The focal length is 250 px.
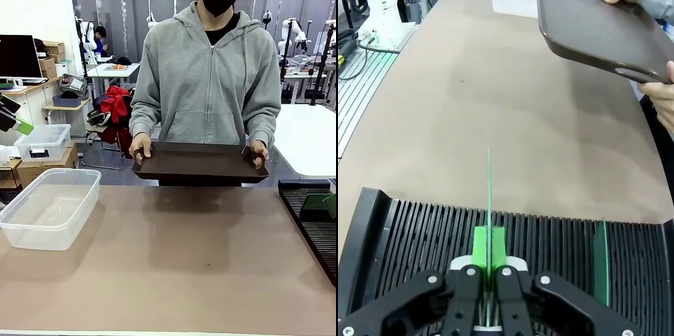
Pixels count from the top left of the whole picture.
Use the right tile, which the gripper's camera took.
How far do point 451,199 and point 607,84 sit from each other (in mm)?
449

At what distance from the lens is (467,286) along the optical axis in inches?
3.55

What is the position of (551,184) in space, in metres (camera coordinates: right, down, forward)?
(0.070, 0.026, 0.384)

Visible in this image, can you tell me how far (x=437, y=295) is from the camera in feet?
0.293

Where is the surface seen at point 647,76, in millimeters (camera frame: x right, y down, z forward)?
(185, -118, 275)

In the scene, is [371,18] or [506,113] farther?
[371,18]

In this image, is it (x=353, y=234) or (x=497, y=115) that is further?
(x=497, y=115)

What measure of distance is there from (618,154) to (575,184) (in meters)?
0.117

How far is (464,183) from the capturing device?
1.223 feet

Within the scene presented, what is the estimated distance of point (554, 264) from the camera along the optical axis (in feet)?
0.976

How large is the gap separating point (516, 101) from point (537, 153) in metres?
0.128

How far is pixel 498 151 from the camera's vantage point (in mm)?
411

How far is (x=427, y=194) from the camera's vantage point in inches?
14.05

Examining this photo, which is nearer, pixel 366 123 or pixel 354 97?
pixel 366 123

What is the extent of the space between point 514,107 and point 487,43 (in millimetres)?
256

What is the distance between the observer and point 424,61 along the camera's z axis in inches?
21.41

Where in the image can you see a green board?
(489, 202)

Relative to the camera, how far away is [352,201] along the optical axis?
0.336 m

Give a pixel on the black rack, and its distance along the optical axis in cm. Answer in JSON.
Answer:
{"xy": [422, 234], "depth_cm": 30.1}
